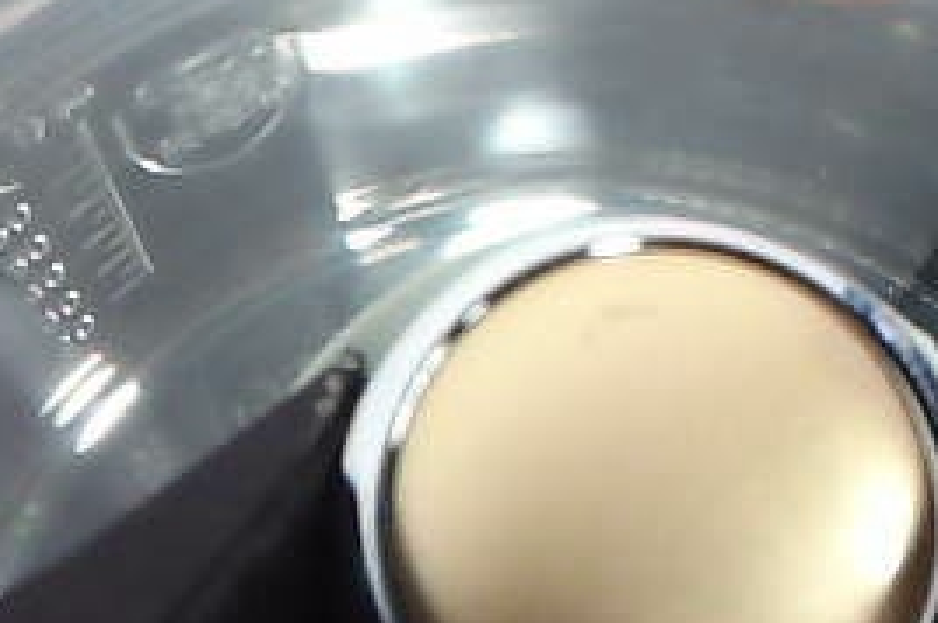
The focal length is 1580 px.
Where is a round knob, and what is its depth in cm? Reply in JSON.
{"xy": [666, 561], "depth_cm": 10.5}
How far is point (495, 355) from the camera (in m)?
0.113
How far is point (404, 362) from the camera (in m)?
0.115
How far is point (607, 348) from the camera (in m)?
0.114
